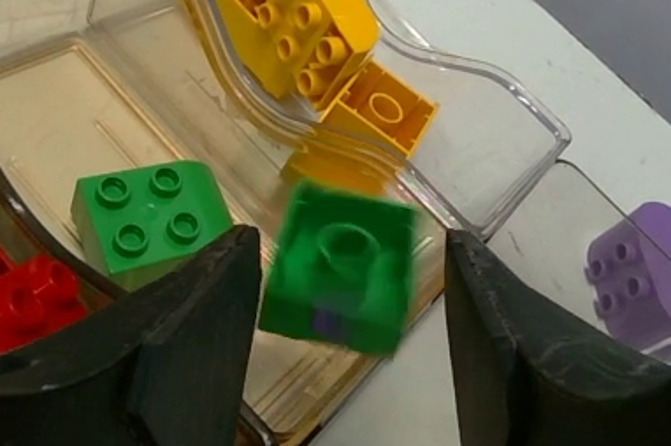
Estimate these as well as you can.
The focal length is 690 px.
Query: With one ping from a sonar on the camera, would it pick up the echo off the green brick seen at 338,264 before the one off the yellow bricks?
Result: yes
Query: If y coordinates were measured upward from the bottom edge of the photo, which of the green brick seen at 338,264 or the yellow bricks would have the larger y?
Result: the yellow bricks
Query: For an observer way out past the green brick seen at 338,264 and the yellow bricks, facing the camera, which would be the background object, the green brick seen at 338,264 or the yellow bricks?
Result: the green brick
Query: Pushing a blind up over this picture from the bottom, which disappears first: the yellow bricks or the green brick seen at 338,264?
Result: the green brick
